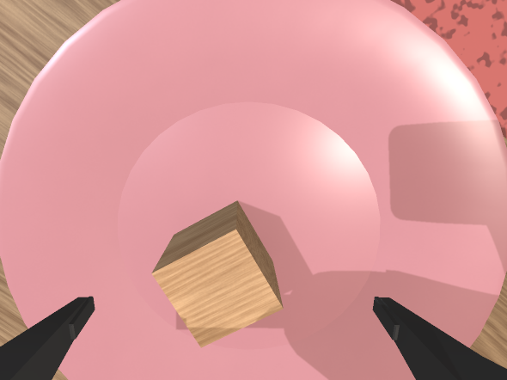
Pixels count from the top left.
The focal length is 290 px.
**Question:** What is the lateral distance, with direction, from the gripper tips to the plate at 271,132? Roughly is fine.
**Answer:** 0.02 m right

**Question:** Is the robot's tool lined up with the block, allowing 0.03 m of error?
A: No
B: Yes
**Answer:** B

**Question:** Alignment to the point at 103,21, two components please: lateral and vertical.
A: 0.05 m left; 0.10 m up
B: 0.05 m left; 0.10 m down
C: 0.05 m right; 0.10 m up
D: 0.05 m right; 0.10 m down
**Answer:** A

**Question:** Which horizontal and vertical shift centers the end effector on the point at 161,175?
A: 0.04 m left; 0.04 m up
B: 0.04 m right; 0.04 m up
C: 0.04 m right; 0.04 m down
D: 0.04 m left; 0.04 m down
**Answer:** A

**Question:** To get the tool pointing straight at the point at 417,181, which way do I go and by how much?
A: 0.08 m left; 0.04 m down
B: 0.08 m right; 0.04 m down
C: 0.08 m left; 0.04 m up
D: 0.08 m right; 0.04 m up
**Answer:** D

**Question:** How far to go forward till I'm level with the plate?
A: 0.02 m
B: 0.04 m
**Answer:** B

